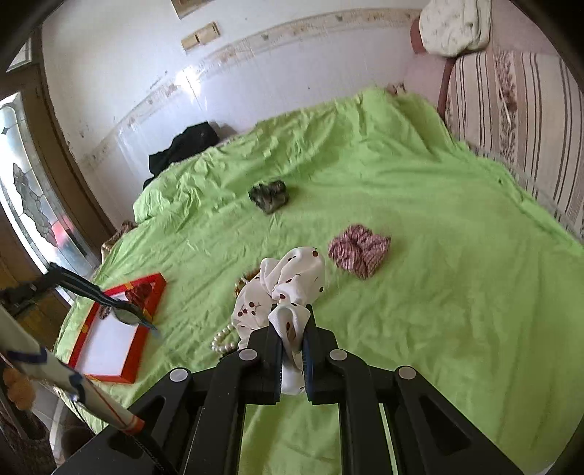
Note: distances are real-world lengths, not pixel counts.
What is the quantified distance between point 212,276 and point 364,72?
34.89 inches

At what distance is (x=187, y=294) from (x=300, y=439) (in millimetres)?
330

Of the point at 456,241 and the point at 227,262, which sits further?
the point at 227,262

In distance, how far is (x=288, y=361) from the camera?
0.312 ft

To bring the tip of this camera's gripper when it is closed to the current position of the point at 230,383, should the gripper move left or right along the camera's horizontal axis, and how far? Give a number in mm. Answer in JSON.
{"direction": "left", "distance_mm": 20}

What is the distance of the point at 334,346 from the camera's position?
0.274 feet

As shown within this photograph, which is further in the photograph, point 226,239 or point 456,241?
point 226,239

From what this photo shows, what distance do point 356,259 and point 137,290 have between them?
1.457 feet

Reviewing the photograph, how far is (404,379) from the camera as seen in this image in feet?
0.199

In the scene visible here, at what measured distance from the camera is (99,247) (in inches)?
40.28

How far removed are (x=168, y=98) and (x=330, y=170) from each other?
2.735 ft

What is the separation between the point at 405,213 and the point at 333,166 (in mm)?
267

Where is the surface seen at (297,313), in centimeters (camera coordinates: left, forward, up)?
(-0.4, 10.0, -2.8)

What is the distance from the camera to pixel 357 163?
0.495 metres

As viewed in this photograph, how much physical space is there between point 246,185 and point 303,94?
1.528ft

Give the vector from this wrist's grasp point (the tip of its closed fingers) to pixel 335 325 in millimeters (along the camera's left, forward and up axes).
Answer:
(-55, 124, -51)

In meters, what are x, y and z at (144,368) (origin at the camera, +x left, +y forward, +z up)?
(0.241, 0.281, -0.194)

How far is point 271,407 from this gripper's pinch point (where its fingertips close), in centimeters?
14.2

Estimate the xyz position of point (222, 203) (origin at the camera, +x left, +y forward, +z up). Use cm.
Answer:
(20.2, 65.4, 14.7)

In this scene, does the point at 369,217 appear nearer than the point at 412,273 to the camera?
No

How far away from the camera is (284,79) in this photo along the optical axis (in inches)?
26.84

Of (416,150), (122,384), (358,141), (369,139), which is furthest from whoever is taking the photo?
(358,141)

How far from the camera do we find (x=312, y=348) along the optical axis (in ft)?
0.268

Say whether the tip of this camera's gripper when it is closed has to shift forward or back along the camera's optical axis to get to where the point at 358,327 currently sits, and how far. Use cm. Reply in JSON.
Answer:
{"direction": "forward", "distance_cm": 11.1}

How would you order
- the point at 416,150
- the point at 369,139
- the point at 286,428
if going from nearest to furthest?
the point at 286,428 → the point at 416,150 → the point at 369,139

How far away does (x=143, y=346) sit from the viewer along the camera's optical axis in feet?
1.052

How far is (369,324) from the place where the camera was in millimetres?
236
